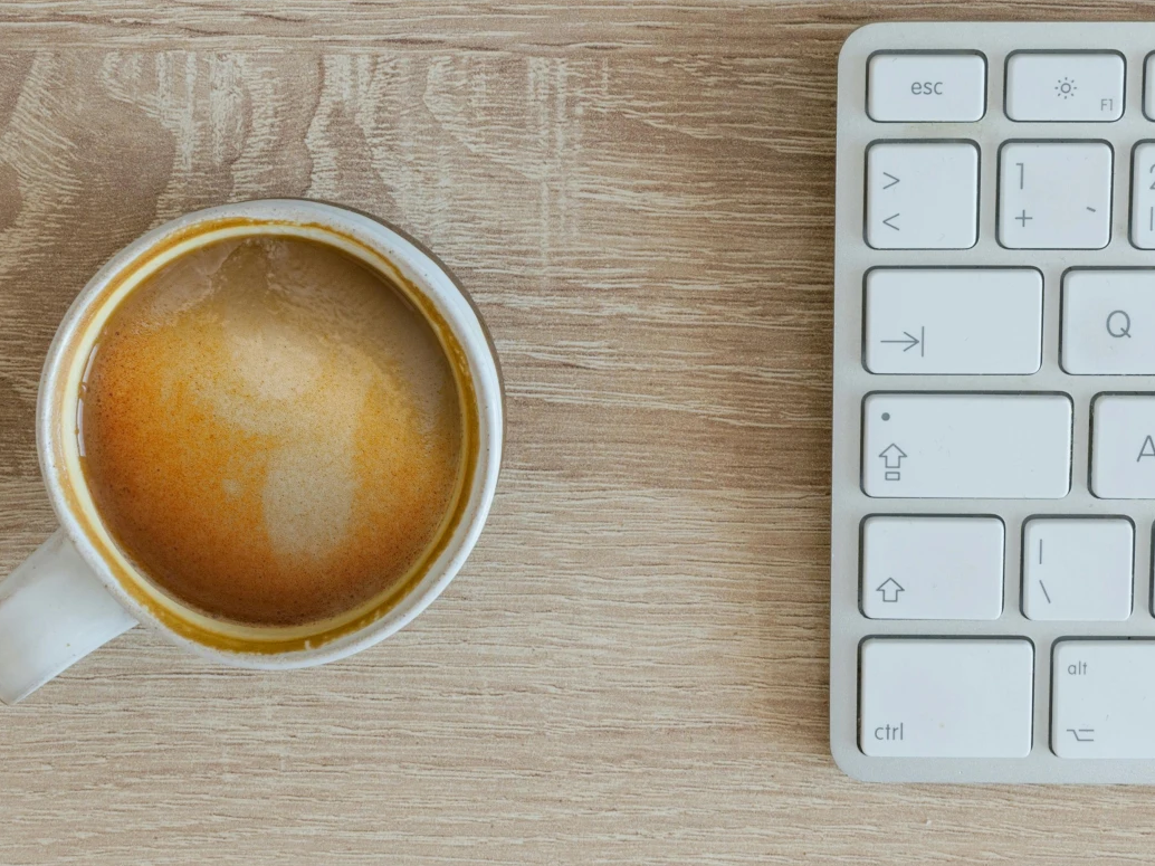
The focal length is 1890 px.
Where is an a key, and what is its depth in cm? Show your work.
Location: (966, 446)
Opposite edges: (860, 449), (1066, 444)
Apparent size = √((1066 − 860)² + (449 − 444)²) = 206 px
True size ≈ 2.9 cm
Distance = focal length × true size / apparent size = 1890 × 2.9 / 206 = 26.6 cm
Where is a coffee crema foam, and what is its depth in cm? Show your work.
Location: (270, 428)
Opposite edges: (144, 281), (397, 576)
Apparent size = √((397 − 144)² + (576 − 281)²) = 389 px
True size ≈ 5.4 cm
Distance = focal length × true size / apparent size = 1890 × 5.4 / 389 = 26.2 cm
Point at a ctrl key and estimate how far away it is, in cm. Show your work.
Location: (945, 696)
Opposite edges: (858, 696), (1029, 700)
Apparent size = √((1029 − 858)² + (700 − 696)²) = 171 px
True size ≈ 2.5 cm
Distance = focal length × true size / apparent size = 1890 × 2.5 / 171 = 27.6 cm
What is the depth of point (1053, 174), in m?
0.26
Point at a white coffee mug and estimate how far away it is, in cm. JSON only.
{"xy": [94, 560], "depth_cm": 25.1}
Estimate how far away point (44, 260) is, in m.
0.28
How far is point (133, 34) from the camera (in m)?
0.28
